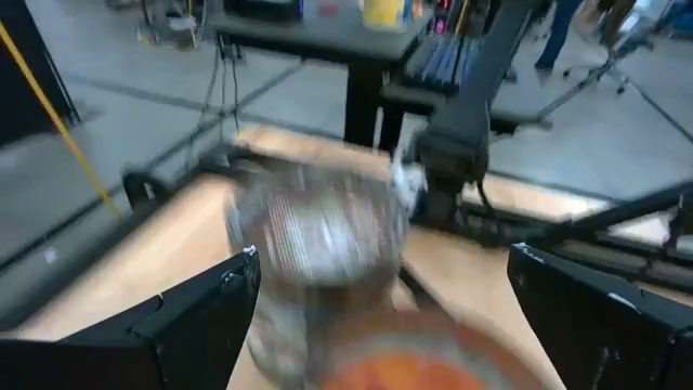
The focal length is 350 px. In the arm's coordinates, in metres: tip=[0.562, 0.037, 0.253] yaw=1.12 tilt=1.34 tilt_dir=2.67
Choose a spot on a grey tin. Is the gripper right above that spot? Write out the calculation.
Grey tin: pixel (314, 234)
Spot straight below the gripper: below the picture
Gap right in the picture ≈ -0.023 m
Gap up in the picture ≈ 0.027 m
Picture right, in the arm's axes = (cos(yaw), sin(yaw)) = (cos(1.12), sin(1.12)) = (0.436, 0.900)
Picture up, in the arm's axes = (-sin(yaw), cos(yaw)) = (-0.900, 0.436)
Move = gap right * picture right + gap up * picture up = -0.023 * (0.436, 0.900) + 0.027 * (-0.900, 0.436) = (-0.034, -0.009) m
Target = tip + move = (0.562, 0.037) + (-0.034, -0.009) = (0.528, 0.028) m
Length of the move = sqrt((-0.034)^2 + (-0.009)^2) = 0.035 m
Lined up (within 0.02 m)? 0.035 >= 0.02, so no
